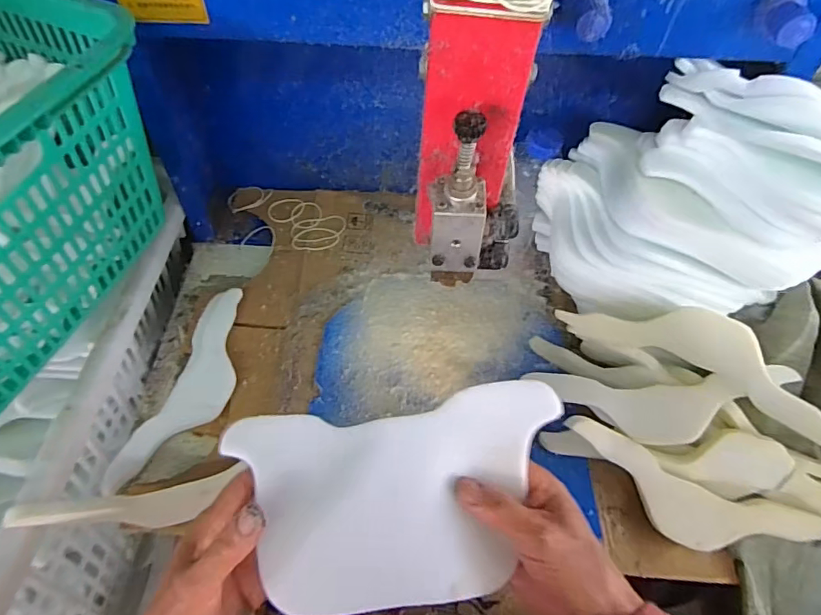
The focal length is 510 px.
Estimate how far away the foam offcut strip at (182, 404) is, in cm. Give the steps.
Opposite edges: (240, 288), (116, 493)
True size ≈ 27.4 cm
Size in pixels = √((240 − 116)² + (493 − 288)²) = 240 px
Distance = focal length × true size / size in pixels = 510 × 27.4 / 240 = 58.2 cm
